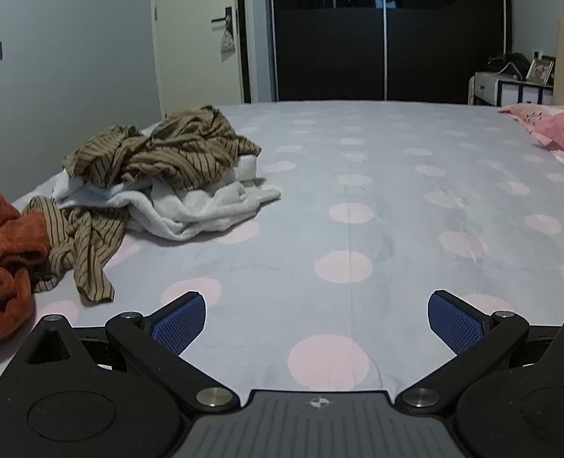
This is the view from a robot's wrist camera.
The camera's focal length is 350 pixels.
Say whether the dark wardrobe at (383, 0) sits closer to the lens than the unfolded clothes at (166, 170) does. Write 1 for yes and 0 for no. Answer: 0
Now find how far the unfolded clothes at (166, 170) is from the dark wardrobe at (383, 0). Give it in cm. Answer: ~226.3 cm
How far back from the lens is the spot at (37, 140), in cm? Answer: ~152.2 cm
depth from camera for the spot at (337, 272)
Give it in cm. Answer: ~41.3 cm
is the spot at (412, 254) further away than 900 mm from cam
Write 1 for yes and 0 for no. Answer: 0
